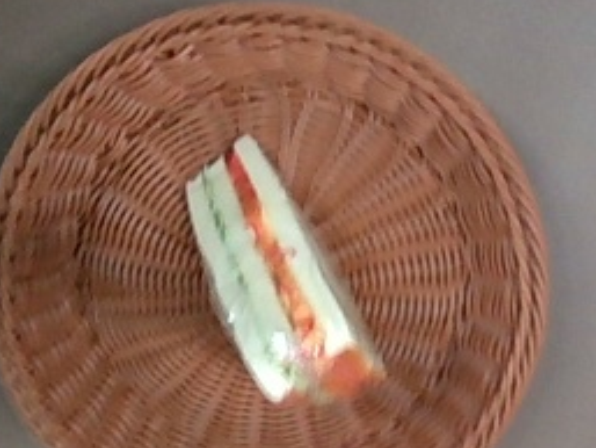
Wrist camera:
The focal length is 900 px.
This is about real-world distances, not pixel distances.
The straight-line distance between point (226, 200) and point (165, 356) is 11.0 centimetres.
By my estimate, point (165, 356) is 52.6 centimetres from the camera.
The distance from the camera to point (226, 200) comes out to 47.4 centimetres.
